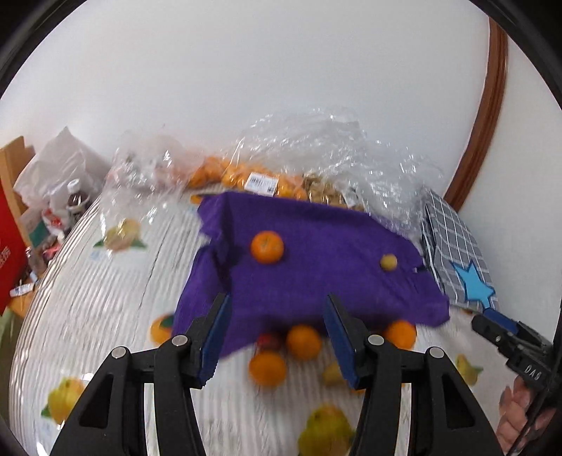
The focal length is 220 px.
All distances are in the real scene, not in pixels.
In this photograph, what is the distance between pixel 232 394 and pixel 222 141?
1.519 ft

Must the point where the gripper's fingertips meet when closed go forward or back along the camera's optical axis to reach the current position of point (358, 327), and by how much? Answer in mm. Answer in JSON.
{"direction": "back", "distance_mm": 47}

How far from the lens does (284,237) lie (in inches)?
12.68

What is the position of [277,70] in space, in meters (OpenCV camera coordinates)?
(0.001, -0.360, 0.342)

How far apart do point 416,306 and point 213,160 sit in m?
0.437

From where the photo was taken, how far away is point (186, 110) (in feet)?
1.232

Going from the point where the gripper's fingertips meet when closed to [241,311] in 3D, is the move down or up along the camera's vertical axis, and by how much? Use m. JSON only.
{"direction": "down", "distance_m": 0.025}

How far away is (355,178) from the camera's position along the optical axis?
0.392 m

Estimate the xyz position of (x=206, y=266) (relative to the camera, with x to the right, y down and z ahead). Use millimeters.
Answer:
(-72, 24, 211)

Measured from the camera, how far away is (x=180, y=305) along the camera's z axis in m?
0.189

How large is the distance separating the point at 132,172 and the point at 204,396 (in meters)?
0.322

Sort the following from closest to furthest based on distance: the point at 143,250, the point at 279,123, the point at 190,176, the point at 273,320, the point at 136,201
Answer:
the point at 273,320 → the point at 143,250 → the point at 136,201 → the point at 190,176 → the point at 279,123

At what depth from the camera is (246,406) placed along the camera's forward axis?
0.146 meters

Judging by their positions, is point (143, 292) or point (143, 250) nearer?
point (143, 292)

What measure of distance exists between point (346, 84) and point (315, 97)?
0.082 meters

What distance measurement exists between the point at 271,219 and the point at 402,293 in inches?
9.27

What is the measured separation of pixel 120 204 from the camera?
25.0 centimetres

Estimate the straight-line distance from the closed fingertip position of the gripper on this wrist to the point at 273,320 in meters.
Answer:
0.067

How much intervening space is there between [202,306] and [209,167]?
1.026 feet

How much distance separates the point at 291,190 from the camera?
1.284 feet

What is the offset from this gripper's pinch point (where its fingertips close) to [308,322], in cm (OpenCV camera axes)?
(3.0, 4.1, 6.5)

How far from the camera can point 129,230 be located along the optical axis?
9.99 inches

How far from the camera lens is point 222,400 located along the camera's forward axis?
146mm

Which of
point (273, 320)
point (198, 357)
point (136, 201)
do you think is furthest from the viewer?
point (136, 201)

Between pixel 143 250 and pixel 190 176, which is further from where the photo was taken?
pixel 190 176

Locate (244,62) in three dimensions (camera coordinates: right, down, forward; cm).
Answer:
(-6.7, -37.2, 32.2)

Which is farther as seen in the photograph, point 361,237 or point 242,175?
point 242,175
